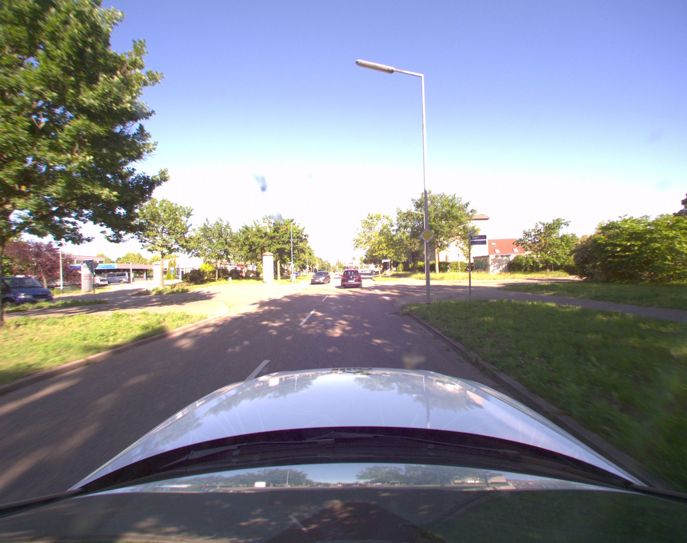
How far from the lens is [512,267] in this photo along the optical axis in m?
35.7

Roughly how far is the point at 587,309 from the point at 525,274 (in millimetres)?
27871

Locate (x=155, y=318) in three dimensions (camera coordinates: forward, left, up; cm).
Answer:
(792, 595, -148)

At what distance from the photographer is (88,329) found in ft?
23.5

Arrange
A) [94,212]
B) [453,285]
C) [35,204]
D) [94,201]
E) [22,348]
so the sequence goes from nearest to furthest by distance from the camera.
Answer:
[22,348] → [35,204] → [94,201] → [94,212] → [453,285]

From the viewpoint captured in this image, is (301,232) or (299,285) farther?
(301,232)

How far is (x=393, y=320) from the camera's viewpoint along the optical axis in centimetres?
805

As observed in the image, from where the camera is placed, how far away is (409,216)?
113ft

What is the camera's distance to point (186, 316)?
893 centimetres

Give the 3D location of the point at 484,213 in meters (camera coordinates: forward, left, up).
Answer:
(58.18, -30.91, 12.55)

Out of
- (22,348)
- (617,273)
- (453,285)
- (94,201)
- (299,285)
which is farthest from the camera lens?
(299,285)

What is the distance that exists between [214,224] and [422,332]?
37.9 metres

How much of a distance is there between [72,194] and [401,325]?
32.6 feet

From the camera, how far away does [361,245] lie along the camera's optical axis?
42150 mm

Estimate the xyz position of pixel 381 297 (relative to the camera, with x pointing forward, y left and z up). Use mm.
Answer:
(14865, -1937, -1551)

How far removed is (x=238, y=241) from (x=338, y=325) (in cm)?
3680

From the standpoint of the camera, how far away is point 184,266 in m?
61.4

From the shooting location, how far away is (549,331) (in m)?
5.33

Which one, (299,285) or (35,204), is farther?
(299,285)

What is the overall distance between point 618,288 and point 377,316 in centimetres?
1225

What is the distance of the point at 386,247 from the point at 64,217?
3406cm

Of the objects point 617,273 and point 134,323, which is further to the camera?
point 617,273

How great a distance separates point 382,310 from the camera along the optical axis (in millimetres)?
10014
